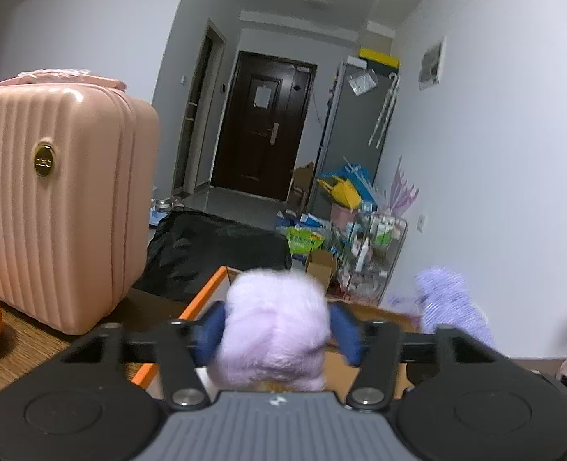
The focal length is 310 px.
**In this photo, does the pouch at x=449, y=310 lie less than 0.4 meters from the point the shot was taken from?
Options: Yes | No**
Yes

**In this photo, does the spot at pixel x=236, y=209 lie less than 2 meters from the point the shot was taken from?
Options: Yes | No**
No

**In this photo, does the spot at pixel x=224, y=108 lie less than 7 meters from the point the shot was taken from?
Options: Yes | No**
Yes

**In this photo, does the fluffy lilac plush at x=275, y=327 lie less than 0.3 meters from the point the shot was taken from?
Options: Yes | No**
Yes

